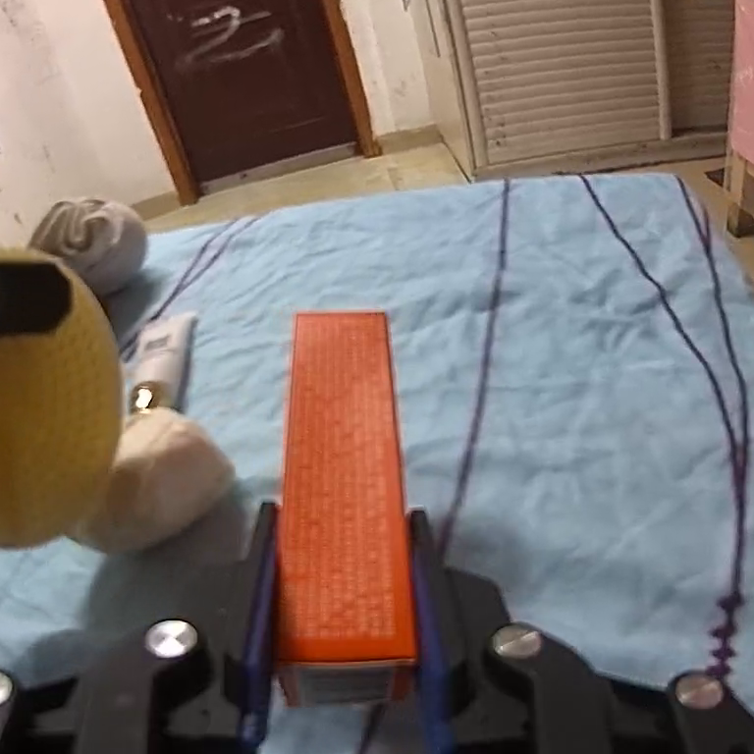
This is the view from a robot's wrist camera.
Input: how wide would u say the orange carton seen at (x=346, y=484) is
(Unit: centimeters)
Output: 2.4 centimeters.
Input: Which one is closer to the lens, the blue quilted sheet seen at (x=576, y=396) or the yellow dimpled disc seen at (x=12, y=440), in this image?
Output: The yellow dimpled disc.
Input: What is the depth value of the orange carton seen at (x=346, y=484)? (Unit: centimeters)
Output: 11.6 centimeters.
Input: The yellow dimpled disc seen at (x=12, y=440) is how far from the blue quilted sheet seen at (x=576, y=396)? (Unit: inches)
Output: 6.6 inches.
